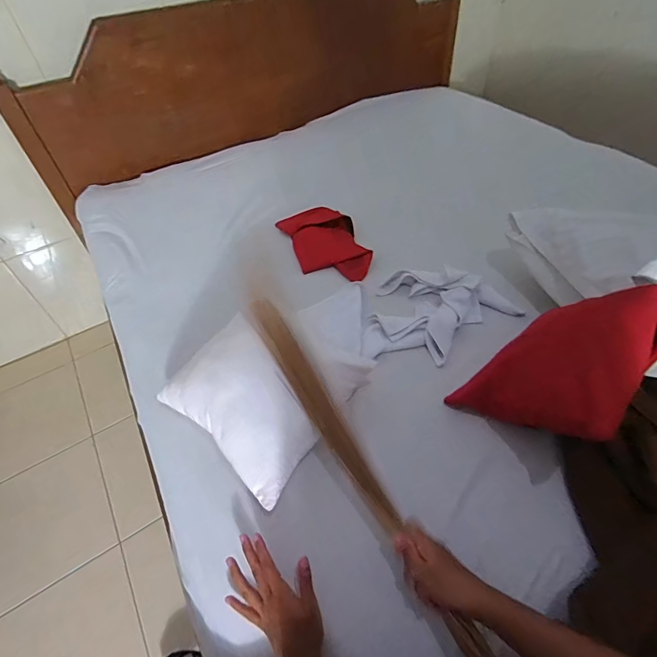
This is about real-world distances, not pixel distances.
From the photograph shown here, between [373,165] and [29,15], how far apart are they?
1.03 m

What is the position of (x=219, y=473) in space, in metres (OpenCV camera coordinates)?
(-0.177, 0.236, 0.635)

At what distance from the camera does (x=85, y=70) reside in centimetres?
117.7

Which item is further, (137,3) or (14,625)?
(137,3)

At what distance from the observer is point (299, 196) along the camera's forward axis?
4.373ft

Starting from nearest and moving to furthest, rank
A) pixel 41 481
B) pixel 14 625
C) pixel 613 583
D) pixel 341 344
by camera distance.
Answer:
pixel 613 583
pixel 341 344
pixel 14 625
pixel 41 481

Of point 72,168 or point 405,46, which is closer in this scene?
point 72,168

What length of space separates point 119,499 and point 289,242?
953 millimetres

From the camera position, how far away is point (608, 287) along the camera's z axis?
0.66 meters

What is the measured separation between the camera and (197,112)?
1.37 metres

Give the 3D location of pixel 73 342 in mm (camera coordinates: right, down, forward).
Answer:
(-1095, 60, 1680)

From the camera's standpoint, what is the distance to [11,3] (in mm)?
1041

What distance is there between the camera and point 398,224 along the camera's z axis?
4.112ft

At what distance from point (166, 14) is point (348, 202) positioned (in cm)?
77.0

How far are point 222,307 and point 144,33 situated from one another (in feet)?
3.10

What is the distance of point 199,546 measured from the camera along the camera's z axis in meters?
0.60

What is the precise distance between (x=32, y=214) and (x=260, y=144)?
32.21 inches

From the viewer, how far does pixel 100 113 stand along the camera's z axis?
49.15 inches

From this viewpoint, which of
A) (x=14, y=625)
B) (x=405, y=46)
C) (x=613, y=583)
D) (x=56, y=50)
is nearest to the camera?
(x=613, y=583)

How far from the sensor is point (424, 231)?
3.921 feet

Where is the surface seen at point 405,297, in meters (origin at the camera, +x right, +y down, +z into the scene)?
(0.171, -0.068, 0.875)

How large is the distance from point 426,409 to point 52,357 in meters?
1.66

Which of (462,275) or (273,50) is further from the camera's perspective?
(273,50)
